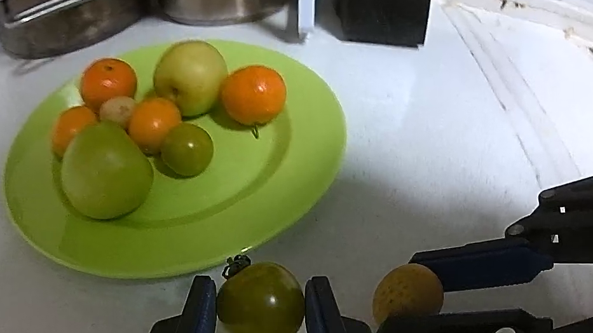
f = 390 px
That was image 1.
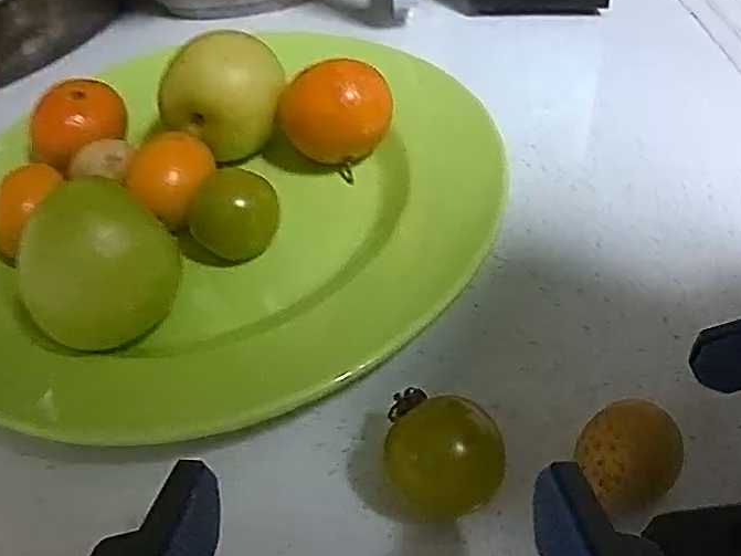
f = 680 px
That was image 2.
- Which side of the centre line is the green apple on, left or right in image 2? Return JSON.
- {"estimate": "left"}
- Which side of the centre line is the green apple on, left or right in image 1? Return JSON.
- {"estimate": "left"}
